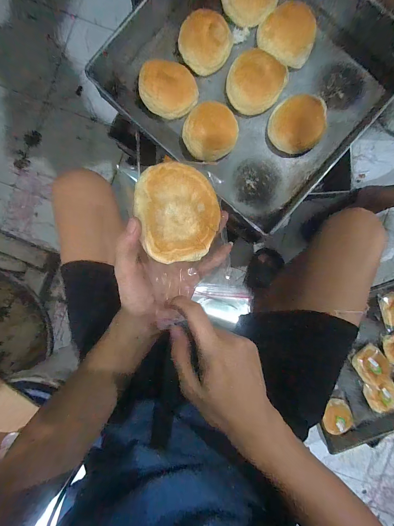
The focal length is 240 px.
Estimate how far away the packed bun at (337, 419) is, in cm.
73.5
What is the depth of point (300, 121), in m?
0.415
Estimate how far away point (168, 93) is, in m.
0.409
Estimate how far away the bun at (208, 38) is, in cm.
42.8
